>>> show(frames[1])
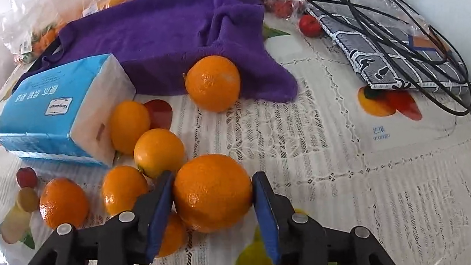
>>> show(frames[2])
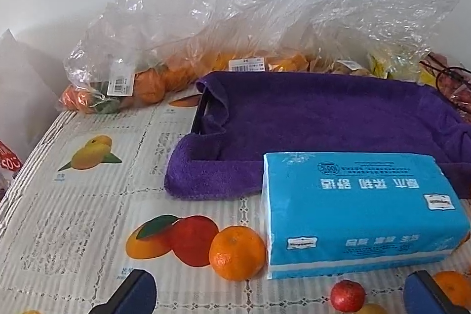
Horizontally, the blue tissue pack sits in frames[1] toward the left.
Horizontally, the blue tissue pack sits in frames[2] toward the right.
